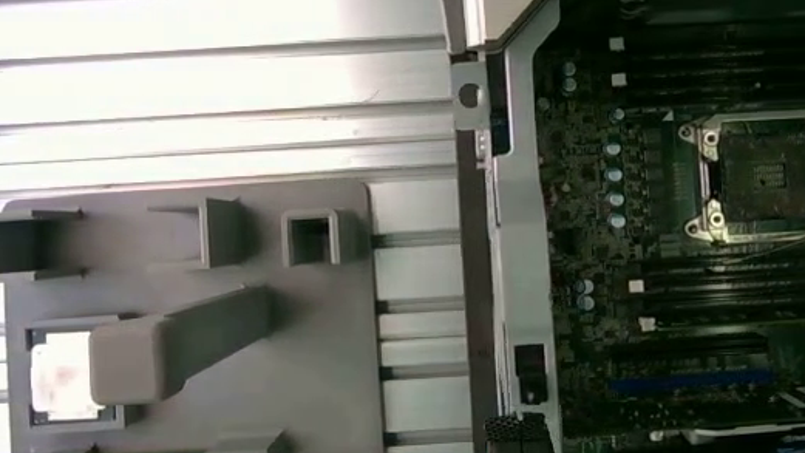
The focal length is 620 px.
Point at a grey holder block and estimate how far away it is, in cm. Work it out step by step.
Pixel: (218, 218)
Endpoints: (197, 205), (199, 270)
Apparent size = sqrt((199 - 197)^2 + (270 - 205)^2) = 65 px
Physical size: about 3.5 cm
Distance = focal length * physical size / apparent size = 620 * 3.5 / 65 = 33.4 cm
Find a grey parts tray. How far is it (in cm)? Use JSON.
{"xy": [212, 309], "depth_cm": 28.8}
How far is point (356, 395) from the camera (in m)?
0.363
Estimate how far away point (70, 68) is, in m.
0.371
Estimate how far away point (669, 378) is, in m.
0.347
